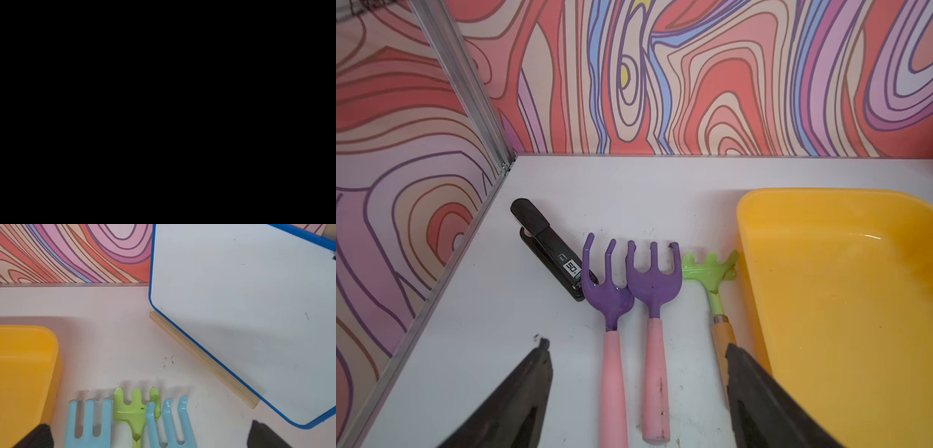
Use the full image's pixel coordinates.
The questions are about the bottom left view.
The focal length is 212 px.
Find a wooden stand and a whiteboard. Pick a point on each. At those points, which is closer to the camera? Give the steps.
Wooden stand: pixel (204, 361), depth ≈ 33.9 cm
Whiteboard: pixel (286, 306), depth ≈ 21.9 cm
Compare the depths: 21.9 < 33.9
Answer: whiteboard
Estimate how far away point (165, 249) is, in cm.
31.7
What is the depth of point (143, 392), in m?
0.353
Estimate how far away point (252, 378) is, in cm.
29.9
